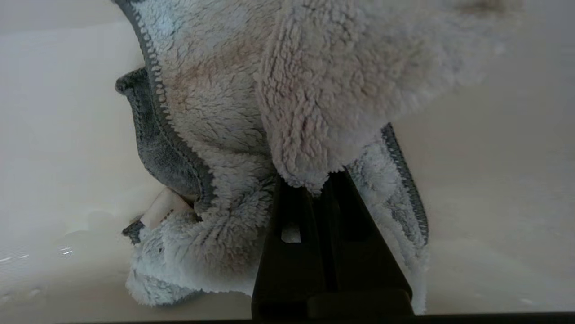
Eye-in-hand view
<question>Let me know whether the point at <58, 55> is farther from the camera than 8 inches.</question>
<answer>no</answer>
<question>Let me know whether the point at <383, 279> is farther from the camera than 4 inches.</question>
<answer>no</answer>
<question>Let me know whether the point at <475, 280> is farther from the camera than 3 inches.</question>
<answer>yes</answer>
